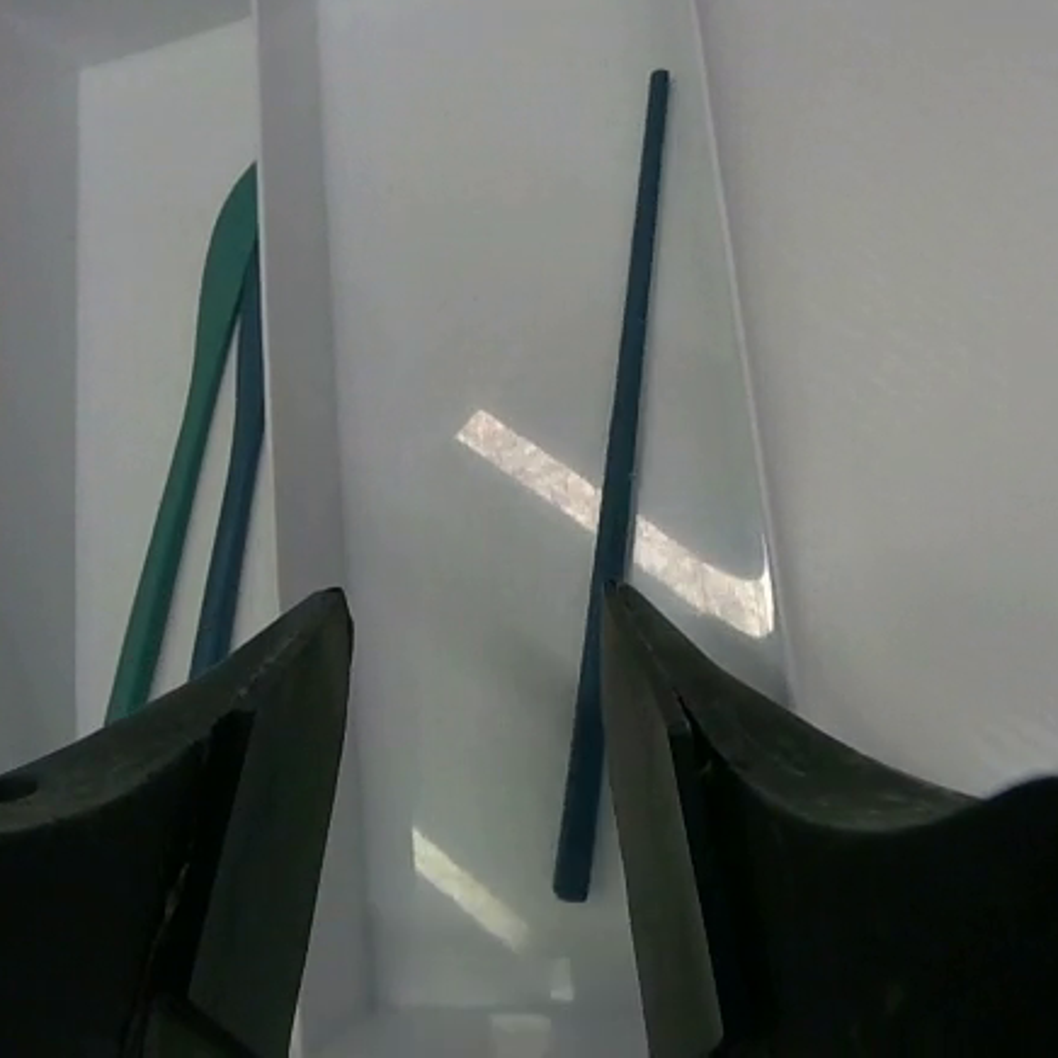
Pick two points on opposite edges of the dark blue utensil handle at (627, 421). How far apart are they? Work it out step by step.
Actual size: about 18.6 cm
Edges: (569, 901), (669, 75)
Size in pixels = sqrt((669 - 569)^2 + (901 - 75)^2) = 832 px
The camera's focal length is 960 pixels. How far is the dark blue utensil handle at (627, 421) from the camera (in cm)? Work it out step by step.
Distance from the camera = focal length * actual size / size in pixels = 960 * 18.6 / 832 = 21.5 cm
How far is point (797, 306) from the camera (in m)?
0.207
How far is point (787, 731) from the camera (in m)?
0.089
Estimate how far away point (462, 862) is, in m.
0.209
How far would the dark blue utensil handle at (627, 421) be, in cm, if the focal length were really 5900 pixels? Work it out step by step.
Distance from the camera = focal length * actual size / size in pixels = 5900 * 18.6 / 832 = 131.9 cm
